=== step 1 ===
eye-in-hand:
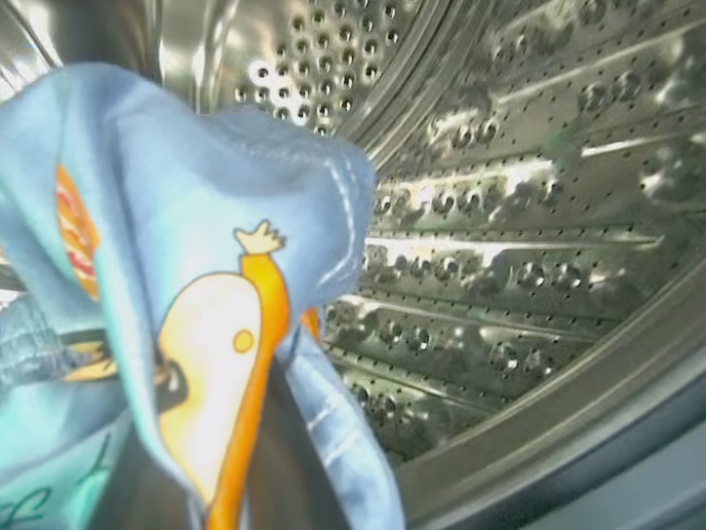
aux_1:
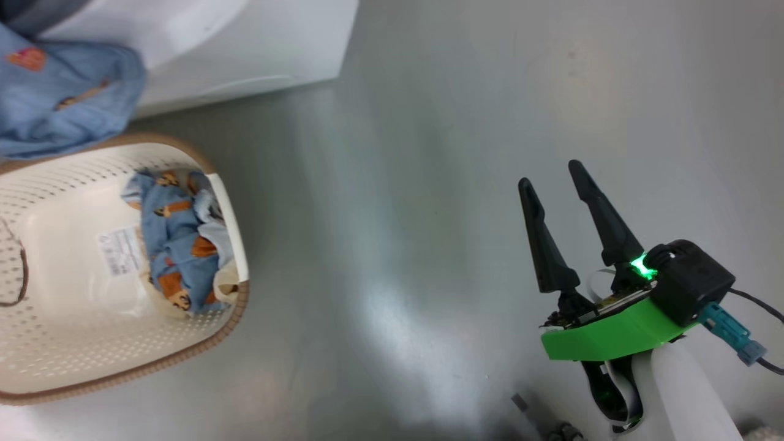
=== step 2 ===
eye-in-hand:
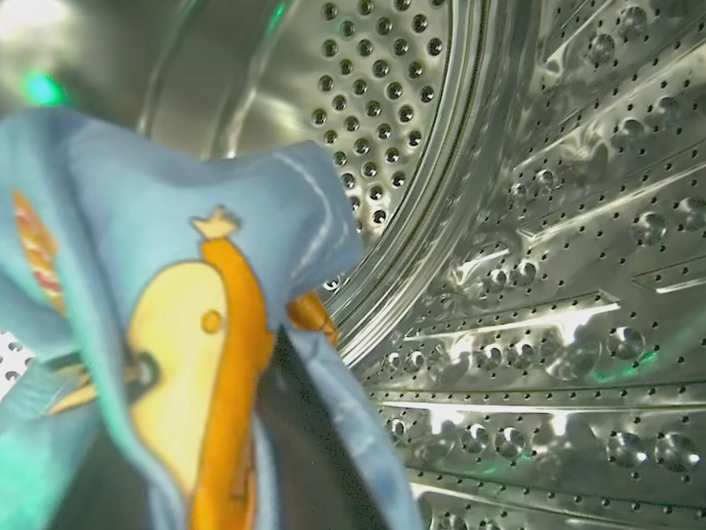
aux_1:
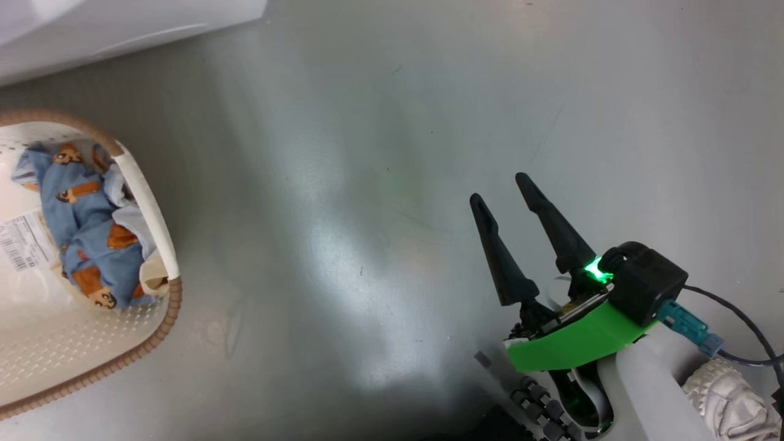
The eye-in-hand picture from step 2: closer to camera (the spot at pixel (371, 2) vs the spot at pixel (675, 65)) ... The spot at pixel (675, 65).
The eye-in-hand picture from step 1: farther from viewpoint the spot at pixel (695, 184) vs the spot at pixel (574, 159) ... The spot at pixel (574, 159).
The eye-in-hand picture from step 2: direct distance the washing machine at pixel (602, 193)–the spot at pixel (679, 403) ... 96 mm.
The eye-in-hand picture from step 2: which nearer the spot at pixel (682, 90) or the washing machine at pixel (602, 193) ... The spot at pixel (682, 90).
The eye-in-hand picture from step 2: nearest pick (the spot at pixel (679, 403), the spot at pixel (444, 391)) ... The spot at pixel (679, 403).
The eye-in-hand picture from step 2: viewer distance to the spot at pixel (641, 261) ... 245 mm.
